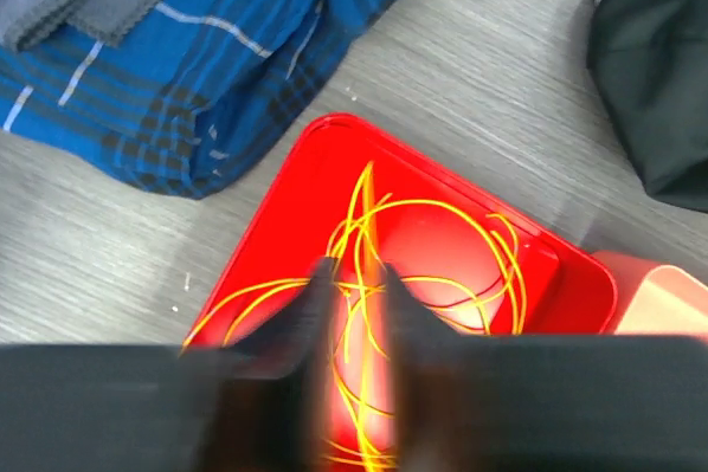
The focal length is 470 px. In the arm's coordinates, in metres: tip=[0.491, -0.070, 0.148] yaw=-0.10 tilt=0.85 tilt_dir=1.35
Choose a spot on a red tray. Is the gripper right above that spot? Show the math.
Red tray: pixel (423, 238)
Spot straight below the gripper: (332, 236)
Offset right in the image ≈ 0.055 m
Offset up in the image ≈ -0.001 m
Image right, in the arm's axes = (cos(yaw), sin(yaw)) = (cos(-0.10), sin(-0.10)) = (0.995, -0.100)
Image up, in the arm's axes = (-sin(yaw), cos(yaw)) = (0.100, 0.995)
Move = offset right × image right + offset up × image up = 0.055 × (0.995, -0.100) + (-0.001) × (0.100, 0.995) = (0.055, -0.006) m
Goal = tip + move = (0.491, -0.070) + (0.055, -0.006) = (0.546, -0.076) m
Length of the move = √(0.055² + (-0.006)²) = 0.055 m
Lined up (within 0.02 m)? 0.055 ≥ 0.02, so no
